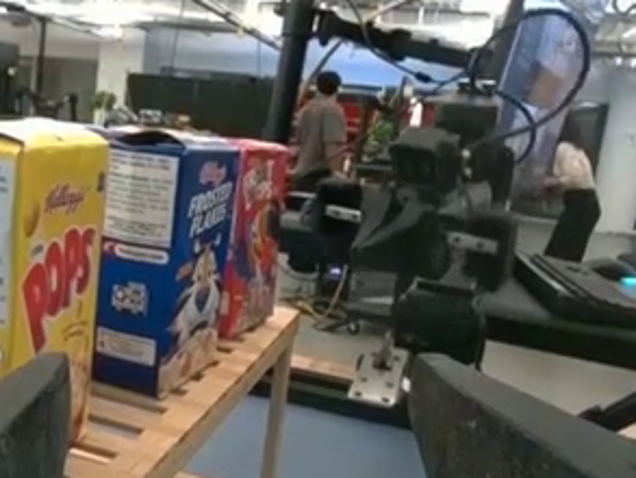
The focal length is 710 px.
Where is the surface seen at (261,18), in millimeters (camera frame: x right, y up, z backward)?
(-406, 1522, -4923)

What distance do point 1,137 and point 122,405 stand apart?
0.532 feet

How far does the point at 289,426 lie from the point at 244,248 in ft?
1.24

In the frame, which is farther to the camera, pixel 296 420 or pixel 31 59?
pixel 31 59

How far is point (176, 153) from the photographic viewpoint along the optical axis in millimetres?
310

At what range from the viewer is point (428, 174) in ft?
2.12

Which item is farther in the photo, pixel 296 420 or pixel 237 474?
pixel 296 420

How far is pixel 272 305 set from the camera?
0.50 metres

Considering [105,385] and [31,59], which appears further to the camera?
[31,59]

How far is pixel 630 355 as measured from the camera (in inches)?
43.63

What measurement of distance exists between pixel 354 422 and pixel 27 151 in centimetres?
63.4

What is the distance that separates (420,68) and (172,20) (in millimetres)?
3920

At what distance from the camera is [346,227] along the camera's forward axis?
2.296 feet

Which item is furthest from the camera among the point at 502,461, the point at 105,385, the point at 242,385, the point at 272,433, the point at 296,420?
the point at 296,420

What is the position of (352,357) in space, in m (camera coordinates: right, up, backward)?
(0.041, -0.154, -0.934)

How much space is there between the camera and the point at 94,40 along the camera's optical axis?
193.27 inches

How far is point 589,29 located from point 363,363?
0.83m

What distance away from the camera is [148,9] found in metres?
4.82

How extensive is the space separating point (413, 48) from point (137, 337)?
111.4cm

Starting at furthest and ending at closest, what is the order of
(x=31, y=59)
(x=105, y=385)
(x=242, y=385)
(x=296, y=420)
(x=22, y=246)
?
(x=31, y=59)
(x=296, y=420)
(x=242, y=385)
(x=105, y=385)
(x=22, y=246)

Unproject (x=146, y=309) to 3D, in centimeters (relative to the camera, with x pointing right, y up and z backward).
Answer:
(-8.0, -3.3, -32.0)

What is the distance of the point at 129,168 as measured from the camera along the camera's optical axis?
312mm

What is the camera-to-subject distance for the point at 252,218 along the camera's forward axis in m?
0.41
